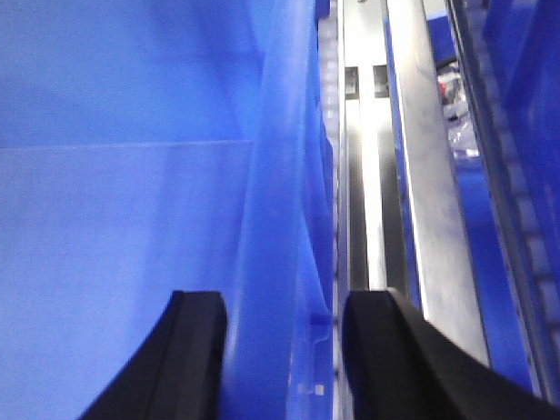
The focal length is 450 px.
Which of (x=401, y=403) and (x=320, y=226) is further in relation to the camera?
(x=320, y=226)

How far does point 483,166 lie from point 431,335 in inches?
12.15

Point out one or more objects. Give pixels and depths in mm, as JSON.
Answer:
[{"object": "darker bin", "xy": [529, 49], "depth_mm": 329}, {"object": "steel channel", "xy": [420, 176], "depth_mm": 342}]

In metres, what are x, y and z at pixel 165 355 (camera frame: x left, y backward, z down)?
(0.022, -0.086, 0.027)

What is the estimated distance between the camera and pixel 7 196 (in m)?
0.35

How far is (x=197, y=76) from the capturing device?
0.906 feet

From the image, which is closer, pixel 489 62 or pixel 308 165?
pixel 308 165

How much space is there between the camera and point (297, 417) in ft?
0.84

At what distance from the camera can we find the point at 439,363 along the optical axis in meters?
0.08

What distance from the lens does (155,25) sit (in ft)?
0.81

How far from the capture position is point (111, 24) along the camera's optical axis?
9.97 inches

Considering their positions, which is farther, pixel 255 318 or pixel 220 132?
pixel 220 132

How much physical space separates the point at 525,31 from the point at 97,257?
1.103ft

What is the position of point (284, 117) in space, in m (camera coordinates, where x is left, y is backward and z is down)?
(-0.001, -0.133, -0.027)

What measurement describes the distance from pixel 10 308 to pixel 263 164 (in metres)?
0.28

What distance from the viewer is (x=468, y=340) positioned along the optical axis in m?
0.27

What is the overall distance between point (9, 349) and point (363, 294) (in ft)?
0.94

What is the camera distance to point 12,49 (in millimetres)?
274
